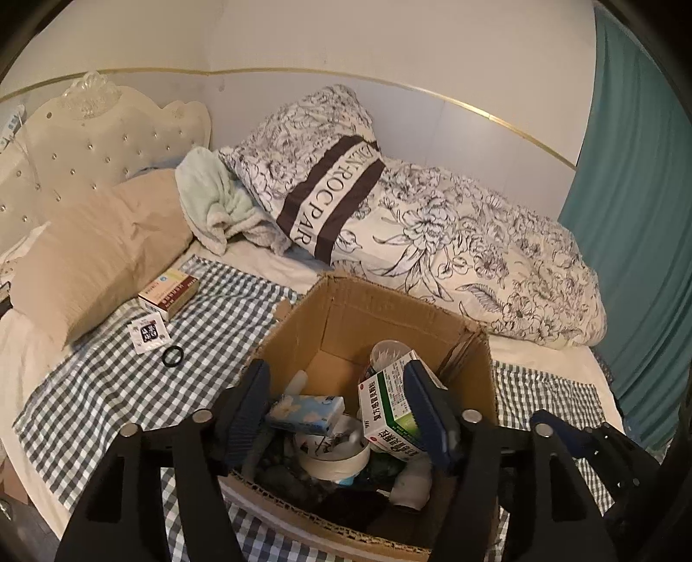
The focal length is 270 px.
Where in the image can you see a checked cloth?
[108,389]

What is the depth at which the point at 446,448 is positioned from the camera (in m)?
0.070

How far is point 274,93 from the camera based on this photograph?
3.518ft

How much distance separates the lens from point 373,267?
52.0cm

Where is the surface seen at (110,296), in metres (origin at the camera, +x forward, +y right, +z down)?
(0.322, -0.369, 0.000)

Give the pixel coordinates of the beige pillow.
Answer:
[100,255]

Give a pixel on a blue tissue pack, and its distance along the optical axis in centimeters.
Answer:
[305, 413], 25.4 centimeters

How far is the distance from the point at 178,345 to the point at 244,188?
0.412m

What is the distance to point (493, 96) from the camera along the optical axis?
2.555ft

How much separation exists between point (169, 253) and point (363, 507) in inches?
22.65

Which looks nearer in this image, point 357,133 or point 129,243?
point 129,243

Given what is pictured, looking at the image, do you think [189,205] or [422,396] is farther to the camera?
[189,205]

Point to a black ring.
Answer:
(173,357)

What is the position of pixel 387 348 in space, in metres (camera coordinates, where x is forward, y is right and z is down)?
(0.337, 0.067, 0.067)

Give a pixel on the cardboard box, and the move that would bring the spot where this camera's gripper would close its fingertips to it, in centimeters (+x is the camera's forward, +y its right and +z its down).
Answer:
(381,311), offset (22.2, 6.1, -1.5)

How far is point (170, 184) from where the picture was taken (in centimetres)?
54.3

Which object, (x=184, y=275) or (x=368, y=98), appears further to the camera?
(x=368, y=98)

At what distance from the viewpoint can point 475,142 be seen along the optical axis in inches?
36.81

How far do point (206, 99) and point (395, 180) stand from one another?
1459 mm

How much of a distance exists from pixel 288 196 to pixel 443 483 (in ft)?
1.793

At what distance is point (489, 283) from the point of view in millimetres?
513

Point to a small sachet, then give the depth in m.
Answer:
[147,333], 0.352 m

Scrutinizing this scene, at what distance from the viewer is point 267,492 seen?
4.98 inches
